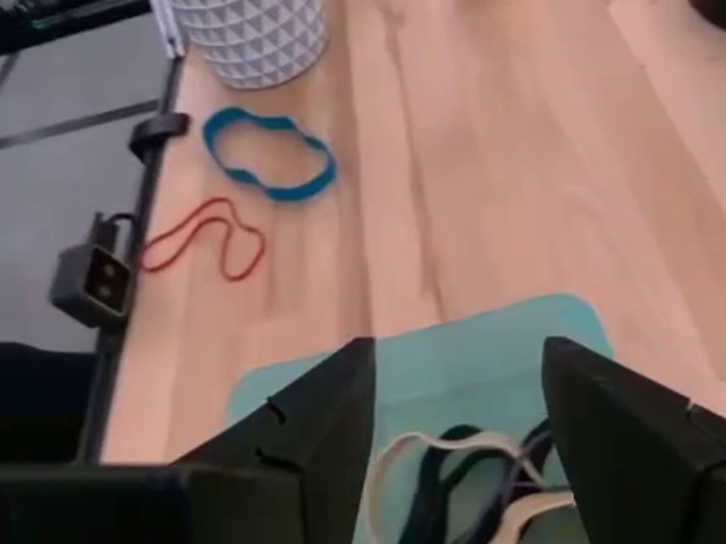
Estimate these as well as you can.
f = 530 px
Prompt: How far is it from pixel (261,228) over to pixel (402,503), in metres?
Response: 0.231 metres.

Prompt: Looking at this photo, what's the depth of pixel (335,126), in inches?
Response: 18.0 inches.

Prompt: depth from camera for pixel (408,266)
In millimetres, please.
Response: 361 millimetres.

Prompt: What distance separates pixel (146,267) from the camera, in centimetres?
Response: 42.8 centimetres.

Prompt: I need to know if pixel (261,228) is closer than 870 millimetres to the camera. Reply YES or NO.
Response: YES.

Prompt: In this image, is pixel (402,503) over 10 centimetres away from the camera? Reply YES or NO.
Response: YES.

